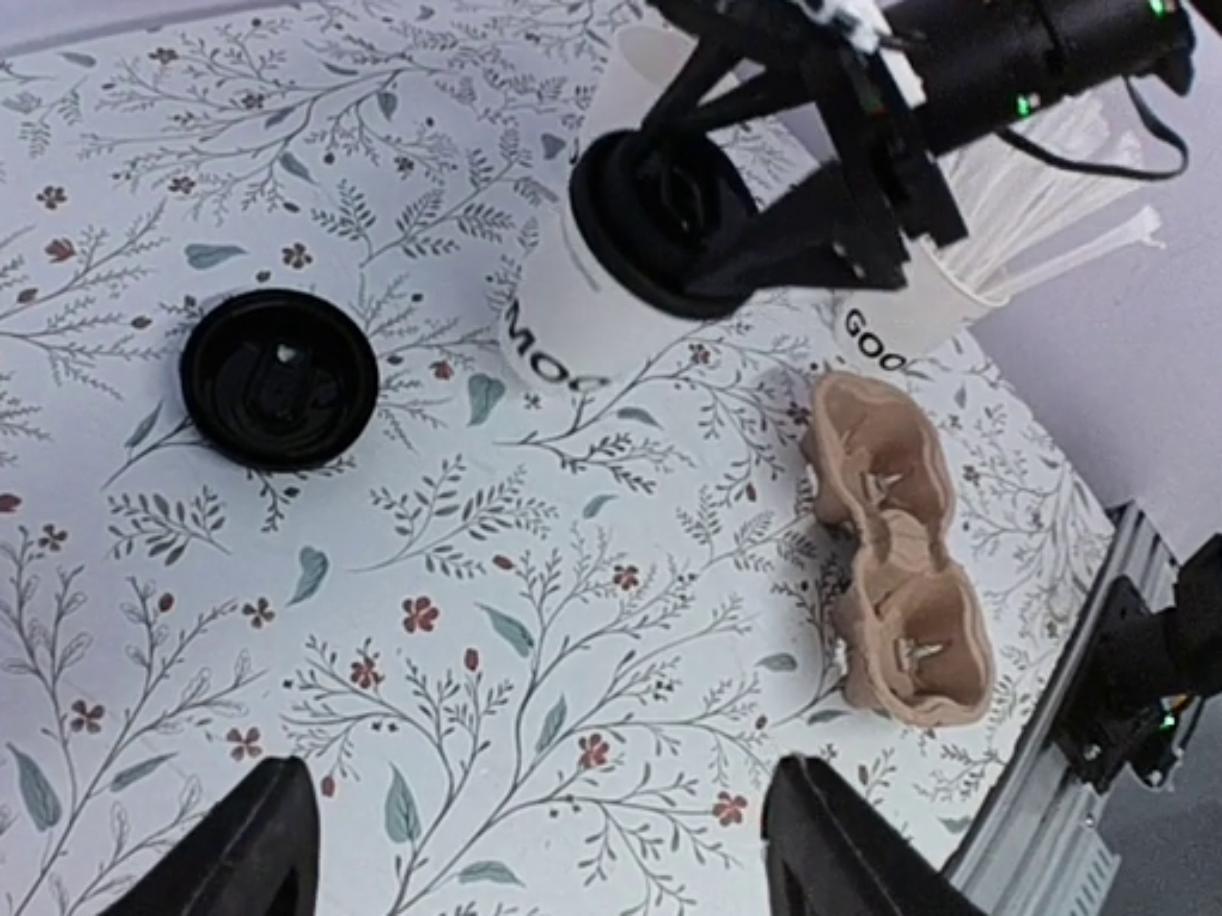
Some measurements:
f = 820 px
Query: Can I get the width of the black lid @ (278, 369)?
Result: about 88 millimetres
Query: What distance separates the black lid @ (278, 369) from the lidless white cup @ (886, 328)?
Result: about 385 millimetres
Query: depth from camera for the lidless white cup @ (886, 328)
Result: about 515 millimetres
